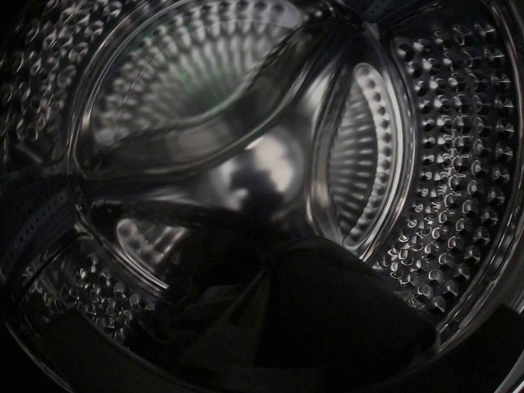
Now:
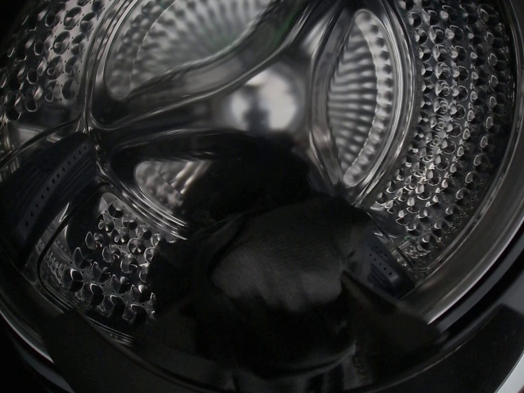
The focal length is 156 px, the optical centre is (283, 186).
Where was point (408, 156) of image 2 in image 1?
[411, 214]
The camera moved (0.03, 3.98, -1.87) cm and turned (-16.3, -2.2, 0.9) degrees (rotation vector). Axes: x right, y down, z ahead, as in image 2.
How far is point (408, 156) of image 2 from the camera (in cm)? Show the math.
Same point in image 1: (411, 214)
Lens distortion: too large to triangulate
Estimated depth ~ 22.2 cm
